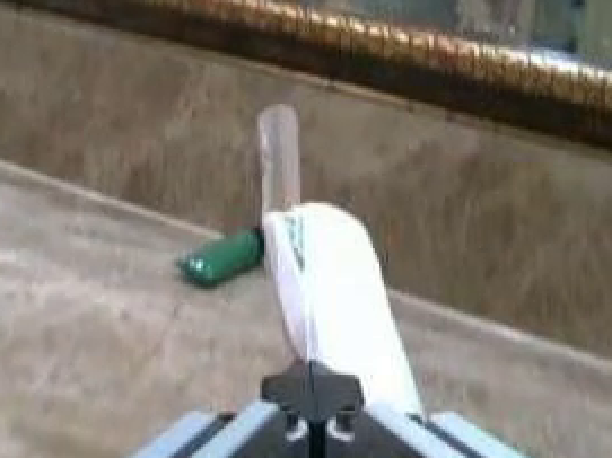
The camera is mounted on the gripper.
farther item, pixel (238, 319) vs pixel (224, 80): Pixel (224, 80)
depth at pixel (353, 179): 66 centimetres
depth order the tube at pixel (220, 258) vs pixel (93, 298) - farther: The tube at pixel (220, 258)
direct distance pixel (353, 179)–the tube at pixel (220, 258): 14 centimetres
